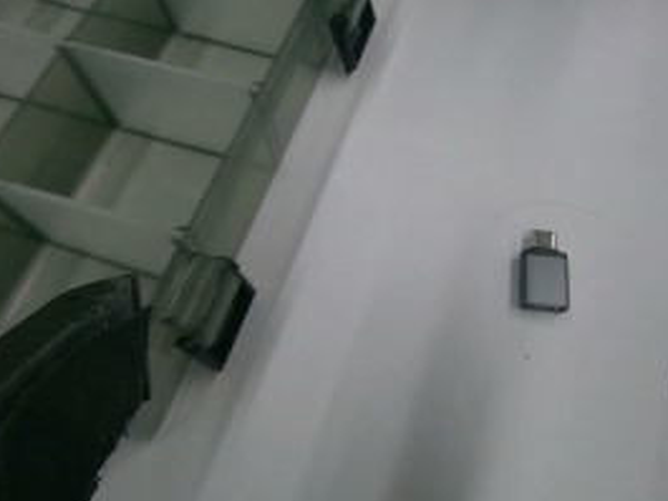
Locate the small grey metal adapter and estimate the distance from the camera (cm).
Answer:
(545,275), 16.7 cm

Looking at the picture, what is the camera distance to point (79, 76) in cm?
17.8

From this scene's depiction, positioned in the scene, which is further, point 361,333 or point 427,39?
point 427,39

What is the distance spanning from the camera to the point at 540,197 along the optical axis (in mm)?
186

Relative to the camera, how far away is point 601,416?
0.16m

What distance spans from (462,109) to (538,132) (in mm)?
29

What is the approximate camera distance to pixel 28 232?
6.93 inches

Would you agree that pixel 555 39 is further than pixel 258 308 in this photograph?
Yes

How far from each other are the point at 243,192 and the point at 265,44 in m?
0.08

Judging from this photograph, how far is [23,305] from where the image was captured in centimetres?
17.7

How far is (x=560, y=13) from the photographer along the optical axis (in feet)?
0.72

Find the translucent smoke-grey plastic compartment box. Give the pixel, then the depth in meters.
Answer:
(66, 134), 0.181 meters

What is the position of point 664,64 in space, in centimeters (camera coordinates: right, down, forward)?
(12.8, -7.3, 20.6)

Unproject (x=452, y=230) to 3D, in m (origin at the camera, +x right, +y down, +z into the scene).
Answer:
(0.040, -0.007, 0.182)

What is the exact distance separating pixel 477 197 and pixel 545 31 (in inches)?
3.26

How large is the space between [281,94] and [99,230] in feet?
0.22

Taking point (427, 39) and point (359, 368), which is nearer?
point (359, 368)

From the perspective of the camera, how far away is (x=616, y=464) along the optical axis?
15.1 centimetres

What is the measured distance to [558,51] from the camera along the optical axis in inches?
8.30
